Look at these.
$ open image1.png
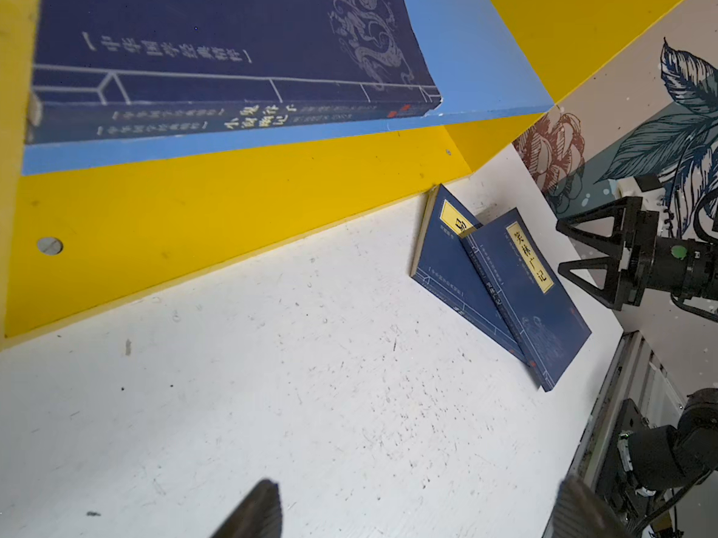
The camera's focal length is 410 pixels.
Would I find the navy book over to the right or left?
left
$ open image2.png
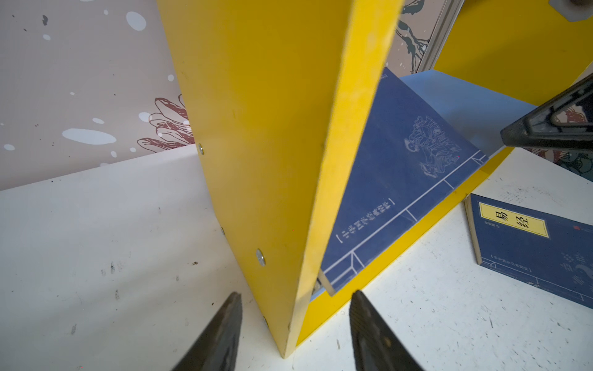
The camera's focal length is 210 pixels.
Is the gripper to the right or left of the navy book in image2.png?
left
